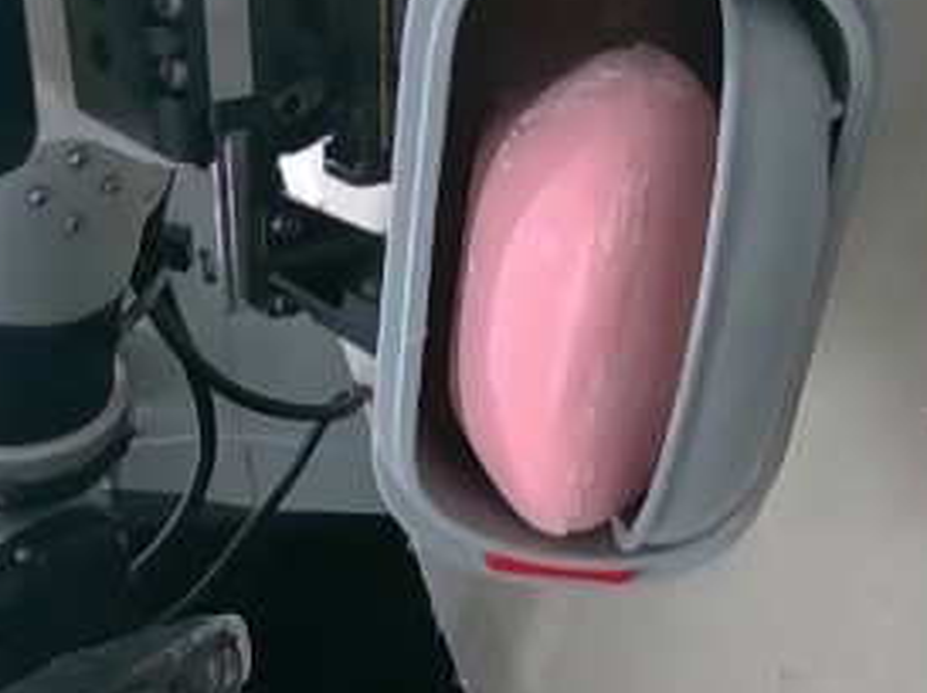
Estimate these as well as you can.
Q: Along whichever side is longest, how long is the pink soap bar at (589, 202)?
1. 44 millimeters 2. 90 millimeters
A: 1. 44 millimeters
Q: Could you estimate how far the pink soap bar at (589, 202) is from the camera?
1. 39 millimeters 2. 67 millimeters 3. 116 millimeters
A: 3. 116 millimeters
